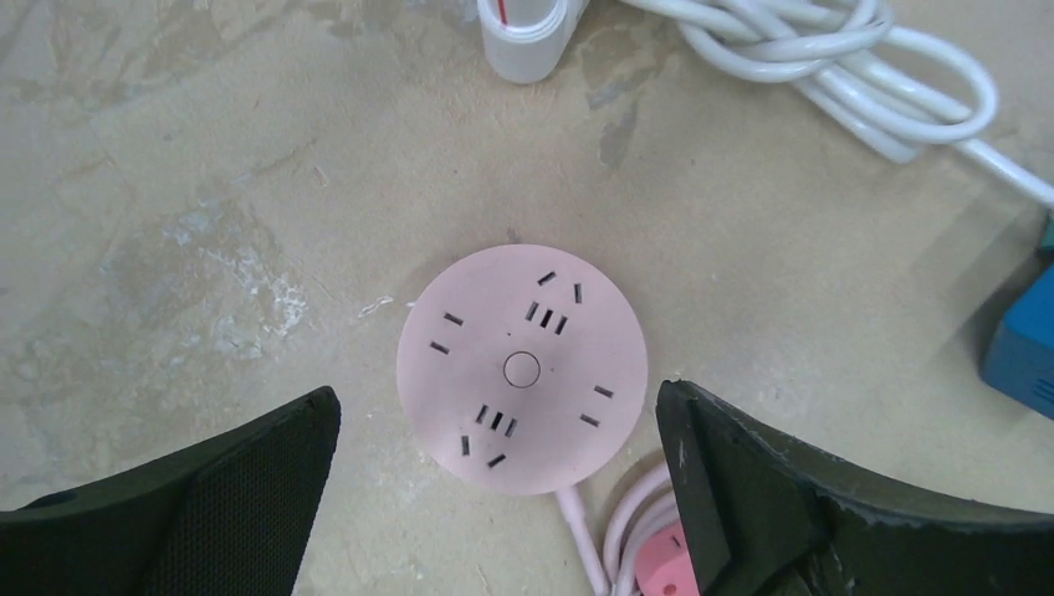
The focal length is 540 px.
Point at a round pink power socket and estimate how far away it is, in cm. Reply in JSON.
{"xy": [521, 363], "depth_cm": 21.2}
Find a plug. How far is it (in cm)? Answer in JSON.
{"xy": [664, 570], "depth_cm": 20.8}
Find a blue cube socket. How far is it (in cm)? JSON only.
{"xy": [1019, 359], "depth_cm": 21.0}
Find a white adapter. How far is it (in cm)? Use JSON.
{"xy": [528, 25], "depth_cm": 18.9}
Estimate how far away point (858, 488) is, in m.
0.075
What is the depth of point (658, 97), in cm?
24.2
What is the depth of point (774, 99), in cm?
24.2
